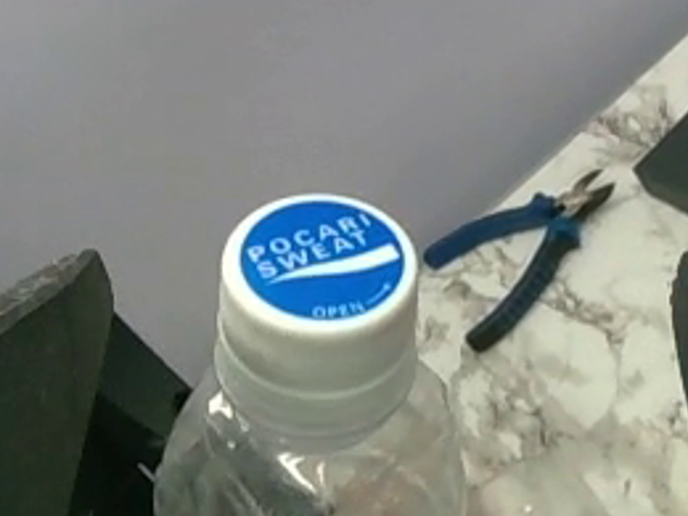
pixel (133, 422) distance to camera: 29 centimetres.
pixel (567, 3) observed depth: 79 centimetres.
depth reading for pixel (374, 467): 16 centimetres.
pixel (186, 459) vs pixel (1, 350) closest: Pixel (1, 350).
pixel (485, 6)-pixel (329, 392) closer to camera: Pixel (329, 392).
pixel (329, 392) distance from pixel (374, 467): 2 centimetres.
